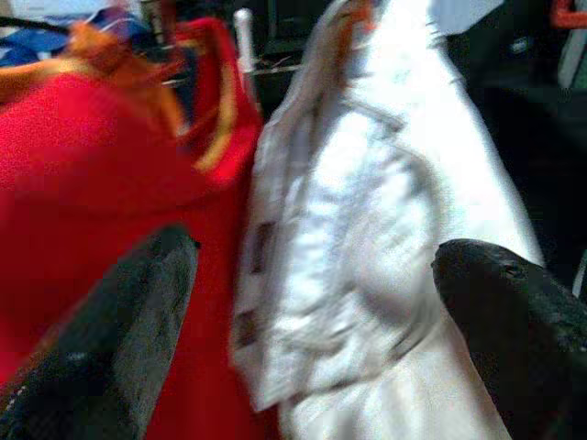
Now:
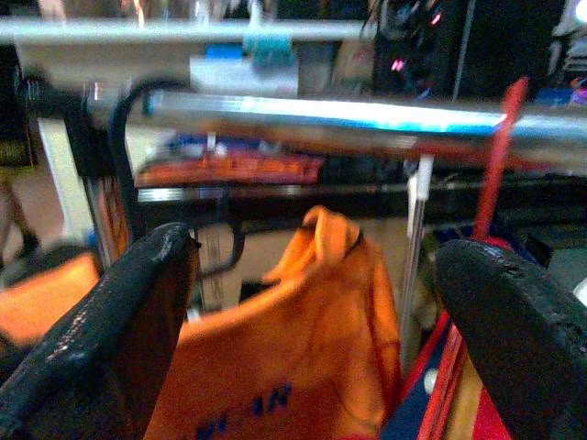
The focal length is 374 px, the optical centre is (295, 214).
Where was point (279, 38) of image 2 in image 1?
out of view
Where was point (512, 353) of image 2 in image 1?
on the gripper
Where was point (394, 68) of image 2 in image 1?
out of view
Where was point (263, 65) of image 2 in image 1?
out of view
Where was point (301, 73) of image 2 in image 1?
out of view
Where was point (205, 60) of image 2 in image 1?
out of view
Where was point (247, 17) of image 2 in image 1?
out of view
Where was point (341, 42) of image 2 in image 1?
out of view
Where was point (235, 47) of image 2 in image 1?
out of view
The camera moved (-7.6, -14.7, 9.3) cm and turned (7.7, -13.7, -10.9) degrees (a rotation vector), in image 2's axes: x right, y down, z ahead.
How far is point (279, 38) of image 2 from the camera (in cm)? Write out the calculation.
In image 1: out of view, so can't triangulate
Depth ≈ 111.1 cm
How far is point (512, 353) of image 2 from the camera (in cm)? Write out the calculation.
In image 1: it moves with the camera, so can't triangulate
Depth ≈ 7.4 cm
